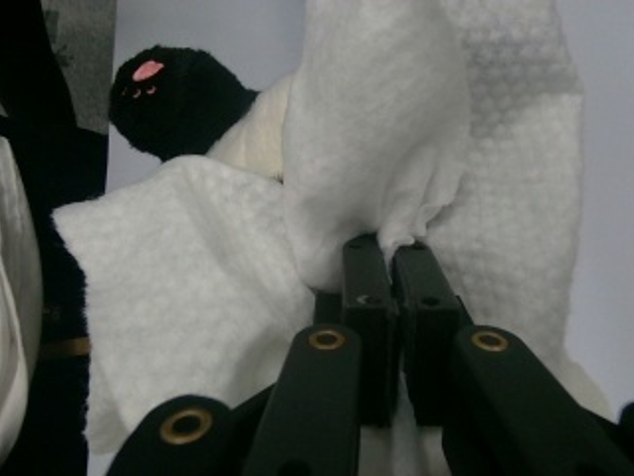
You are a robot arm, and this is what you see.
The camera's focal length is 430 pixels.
Which is farther out, pixel x=492, y=371 or pixel x=107, y=72?
I think pixel x=107, y=72.
closer to camera: pixel x=38, y=437 or pixel x=292, y=260?
That would be pixel x=292, y=260.
Pixel x=131, y=328 — depth, in mm?
Somewhere near 109 mm.
Does pixel x=143, y=367 fall at a range of less than 70 mm from the camera?
No
Between pixel x=143, y=367 and pixel x=38, y=437, how far is it, in mm?
Roughly 243 mm in a straight line.
Estimate the true distance between pixel x=107, y=72 and pixel x=528, y=62. Give it in mm.
About 1442 mm apart.
Pixel x=528, y=62 is how far from the camera, in mm?
I'd estimate 98 mm.
